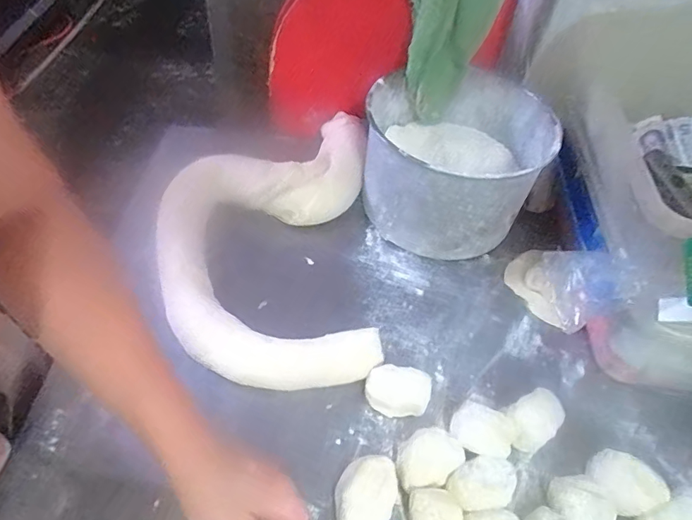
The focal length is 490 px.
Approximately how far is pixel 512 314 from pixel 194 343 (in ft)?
1.14

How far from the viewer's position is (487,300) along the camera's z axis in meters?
0.56

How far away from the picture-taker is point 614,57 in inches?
25.88

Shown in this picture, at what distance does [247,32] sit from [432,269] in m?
0.86

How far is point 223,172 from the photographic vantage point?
23.48 inches

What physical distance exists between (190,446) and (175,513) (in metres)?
0.11

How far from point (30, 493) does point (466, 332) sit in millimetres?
431

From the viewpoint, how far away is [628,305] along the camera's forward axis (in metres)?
0.40

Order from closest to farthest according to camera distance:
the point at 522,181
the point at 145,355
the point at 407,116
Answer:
1. the point at 145,355
2. the point at 522,181
3. the point at 407,116

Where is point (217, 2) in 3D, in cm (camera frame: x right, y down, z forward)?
(-30.3, -60.7, 114.8)

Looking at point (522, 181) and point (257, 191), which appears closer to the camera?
point (522, 181)

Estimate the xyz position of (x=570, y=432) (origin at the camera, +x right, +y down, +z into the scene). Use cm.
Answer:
(22.6, 17.4, 49.0)

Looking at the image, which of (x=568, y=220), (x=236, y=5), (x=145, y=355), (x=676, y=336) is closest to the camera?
(x=145, y=355)

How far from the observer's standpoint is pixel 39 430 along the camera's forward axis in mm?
436

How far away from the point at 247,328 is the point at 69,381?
0.574 ft

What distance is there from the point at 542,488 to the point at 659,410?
0.16 meters

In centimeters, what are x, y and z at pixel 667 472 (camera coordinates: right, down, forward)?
(29.8, 19.6, 45.1)

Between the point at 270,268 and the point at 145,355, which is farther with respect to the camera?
the point at 270,268

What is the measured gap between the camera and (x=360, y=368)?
47.7cm

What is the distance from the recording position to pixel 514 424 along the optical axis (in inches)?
17.43

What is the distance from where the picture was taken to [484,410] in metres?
0.45

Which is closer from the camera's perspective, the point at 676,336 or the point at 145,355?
the point at 145,355

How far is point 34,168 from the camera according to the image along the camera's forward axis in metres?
0.29
